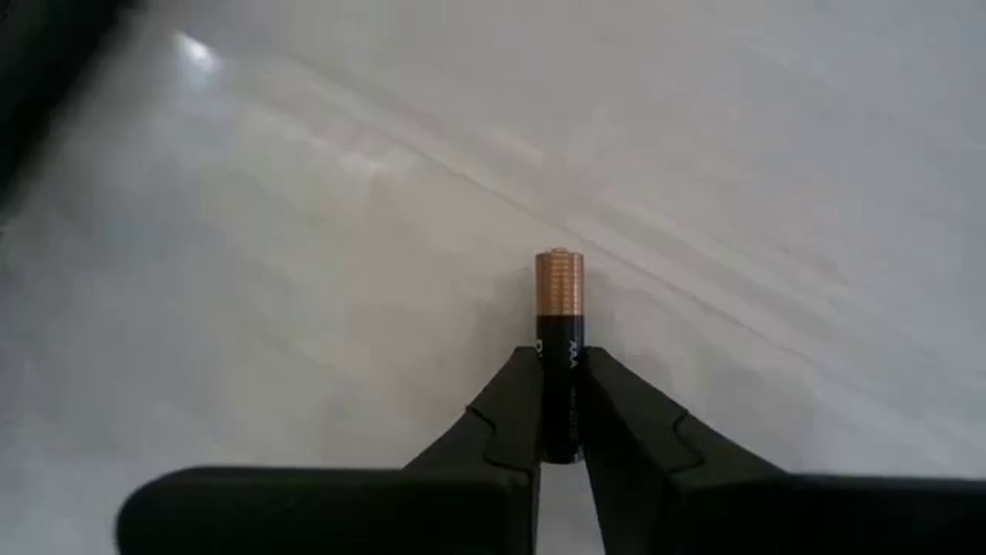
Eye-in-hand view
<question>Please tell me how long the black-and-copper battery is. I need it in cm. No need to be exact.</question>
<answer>About 4 centimetres.</answer>
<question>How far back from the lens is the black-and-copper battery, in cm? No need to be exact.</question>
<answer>About 10 centimetres.</answer>
